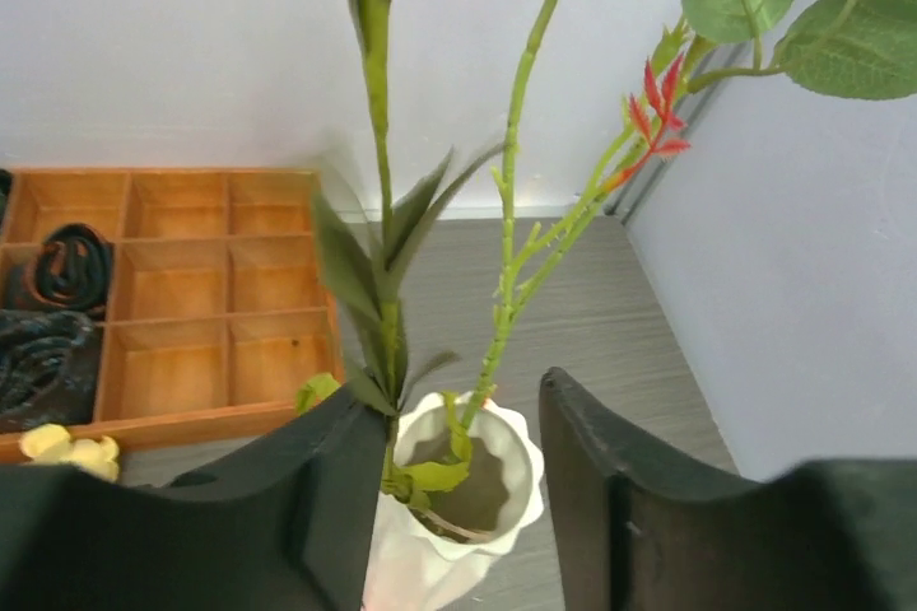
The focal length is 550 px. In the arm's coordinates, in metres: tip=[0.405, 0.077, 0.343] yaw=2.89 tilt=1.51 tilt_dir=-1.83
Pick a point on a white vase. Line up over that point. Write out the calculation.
White vase: at (424, 569)
Spot straight below the gripper: (420, 489)
Offset right in the picture ≈ 0.006 m
Offset up in the picture ≈ -0.023 m
Picture right, in the arm's axes = (cos(yaw), sin(yaw)) = (cos(2.89), sin(2.89)) = (-0.969, 0.249)
Picture up, in the arm's axes = (-sin(yaw), cos(yaw)) = (-0.249, -0.969)
Move = offset right × picture right + offset up × picture up = 0.006 × (-0.969, 0.249) + (-0.023) × (-0.249, -0.969) = (0.000, 0.024) m
Goal = tip + move = (0.405, 0.077) + (0.000, 0.024) = (0.405, 0.101) m
Distance to move = √(0.000² + 0.024²) = 0.024 m
Lined up already (within 0.02 m)? 0.024 ≥ 0.02, so no
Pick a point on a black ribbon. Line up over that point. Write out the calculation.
Black ribbon: at (60, 283)
Spot straight below the gripper: (420, 489)
Offset right in the picture ≈ -0.265 m
Offset up in the picture ≈ 0.188 m
Picture right, in the arm's axes = (cos(yaw), sin(yaw)) = (cos(2.89), sin(2.89)) = (-0.969, 0.249)
Picture up, in the arm's axes = (-sin(yaw), cos(yaw)) = (-0.249, -0.969)
Move = offset right × picture right + offset up × picture up = -0.265 × (-0.969, 0.249) + 0.188 × (-0.249, -0.969) = (0.210, -0.248) m
Goal = tip + move = (0.405, 0.077) + (0.210, -0.248) = (0.615, -0.171) m
Distance to move = √(0.210² + (-0.248)²) = 0.325 m
Lined up already (within 0.02 m)? 0.325 ≥ 0.02, so no
